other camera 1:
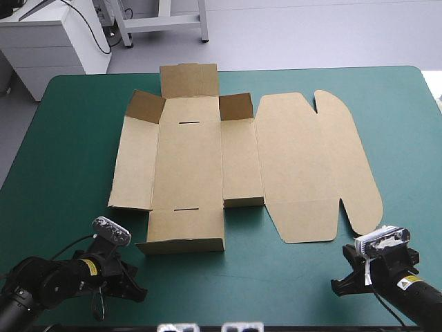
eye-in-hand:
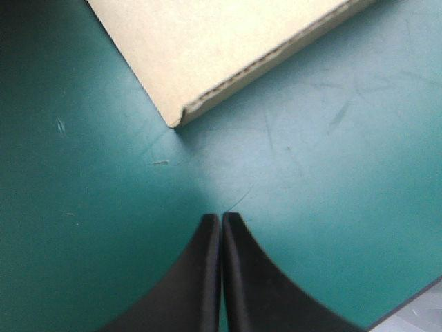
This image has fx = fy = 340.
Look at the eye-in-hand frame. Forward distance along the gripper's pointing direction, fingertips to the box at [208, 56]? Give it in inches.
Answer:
Roughly 3.2 in.
